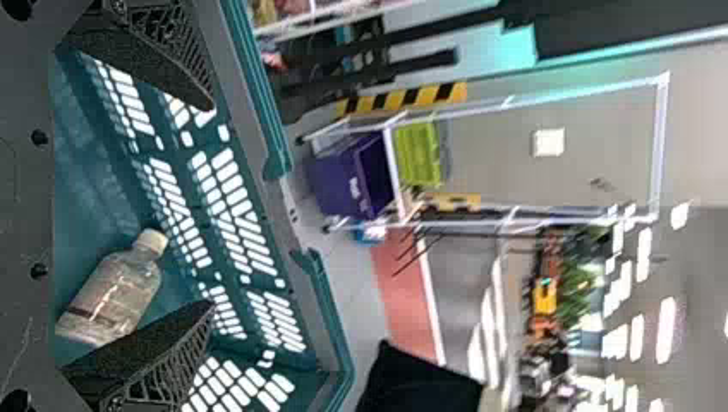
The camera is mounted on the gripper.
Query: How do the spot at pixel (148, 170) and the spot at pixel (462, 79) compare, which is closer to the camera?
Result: The spot at pixel (148, 170)
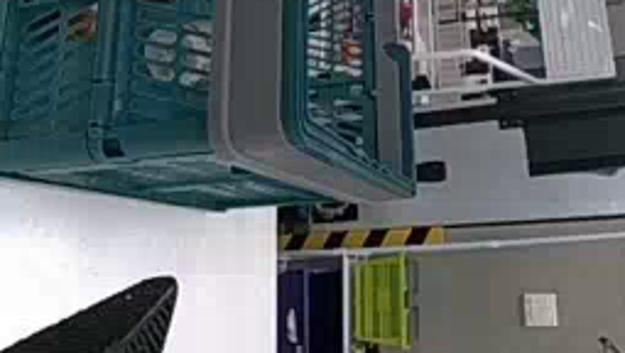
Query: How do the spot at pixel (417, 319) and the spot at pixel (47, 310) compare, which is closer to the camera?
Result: The spot at pixel (47, 310)
